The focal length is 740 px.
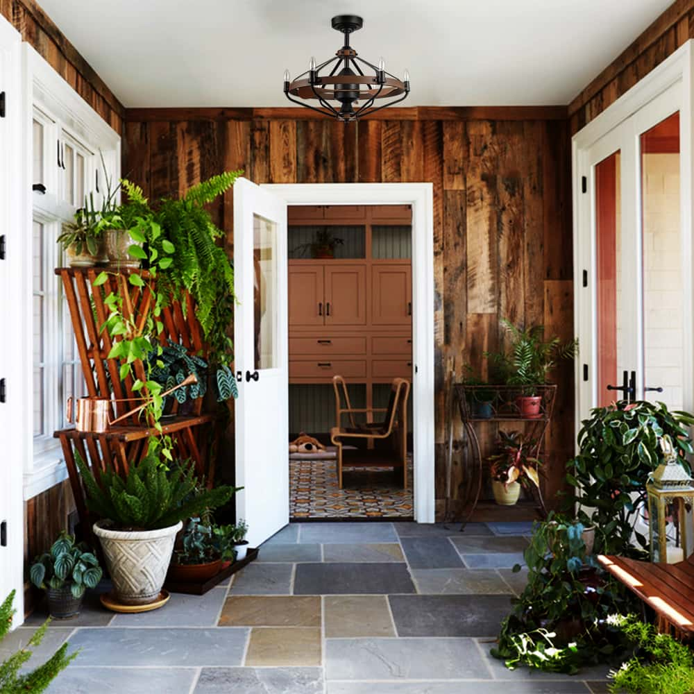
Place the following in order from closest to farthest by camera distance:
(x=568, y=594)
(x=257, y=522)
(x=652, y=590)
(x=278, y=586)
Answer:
1. (x=652, y=590)
2. (x=568, y=594)
3. (x=278, y=586)
4. (x=257, y=522)

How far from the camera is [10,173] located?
300 centimetres

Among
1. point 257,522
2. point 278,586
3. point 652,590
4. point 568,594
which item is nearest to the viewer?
point 652,590

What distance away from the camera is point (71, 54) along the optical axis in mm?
3660

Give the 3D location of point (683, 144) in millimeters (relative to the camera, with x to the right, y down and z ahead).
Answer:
(1460, -881, 3215)

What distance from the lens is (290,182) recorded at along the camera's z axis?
472 cm

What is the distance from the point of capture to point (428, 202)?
4.75m

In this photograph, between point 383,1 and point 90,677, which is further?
point 383,1

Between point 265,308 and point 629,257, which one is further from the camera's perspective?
point 265,308

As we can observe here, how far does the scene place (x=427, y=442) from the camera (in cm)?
473

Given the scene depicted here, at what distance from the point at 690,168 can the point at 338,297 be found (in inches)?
207

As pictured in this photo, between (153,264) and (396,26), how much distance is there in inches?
64.5

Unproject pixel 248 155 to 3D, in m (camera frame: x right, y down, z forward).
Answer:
(-0.63, -1.22, 4.72)

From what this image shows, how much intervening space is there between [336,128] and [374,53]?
938 millimetres

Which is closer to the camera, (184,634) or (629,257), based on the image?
(184,634)

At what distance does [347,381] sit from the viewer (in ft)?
26.6

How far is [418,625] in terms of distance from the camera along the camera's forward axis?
3047mm

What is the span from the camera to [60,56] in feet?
11.6

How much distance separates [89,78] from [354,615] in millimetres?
3050

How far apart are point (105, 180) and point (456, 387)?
2470 millimetres

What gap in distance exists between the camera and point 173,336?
4.08m

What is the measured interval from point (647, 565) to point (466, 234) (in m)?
2.71

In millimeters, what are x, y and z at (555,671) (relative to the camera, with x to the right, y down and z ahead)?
(731, 1137, 2594)
